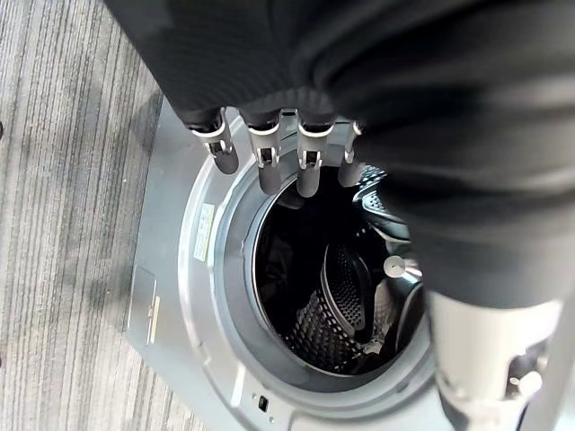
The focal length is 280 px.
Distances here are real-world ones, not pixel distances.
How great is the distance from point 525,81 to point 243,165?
364 mm

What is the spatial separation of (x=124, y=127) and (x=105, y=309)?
0.327 meters

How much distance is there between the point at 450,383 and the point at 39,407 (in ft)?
2.208

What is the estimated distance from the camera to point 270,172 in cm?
16.7

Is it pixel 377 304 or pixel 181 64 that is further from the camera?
pixel 377 304

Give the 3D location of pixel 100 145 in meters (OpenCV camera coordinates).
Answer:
(-0.318, -0.144, 0.459)

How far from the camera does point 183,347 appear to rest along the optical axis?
417 mm

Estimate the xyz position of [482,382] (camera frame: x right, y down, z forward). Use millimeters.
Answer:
(46, 37, 68)

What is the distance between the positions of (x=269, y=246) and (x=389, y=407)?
26.4 centimetres

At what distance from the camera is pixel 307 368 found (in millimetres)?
324

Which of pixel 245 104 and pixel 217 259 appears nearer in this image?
pixel 245 104

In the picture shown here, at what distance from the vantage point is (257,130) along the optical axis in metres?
0.135

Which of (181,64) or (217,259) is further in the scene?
(217,259)

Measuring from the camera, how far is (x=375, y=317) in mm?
616

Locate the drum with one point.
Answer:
(332, 295)

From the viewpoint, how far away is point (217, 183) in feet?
1.319

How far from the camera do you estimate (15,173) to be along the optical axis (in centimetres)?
39.5

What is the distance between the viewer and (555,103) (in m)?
0.039
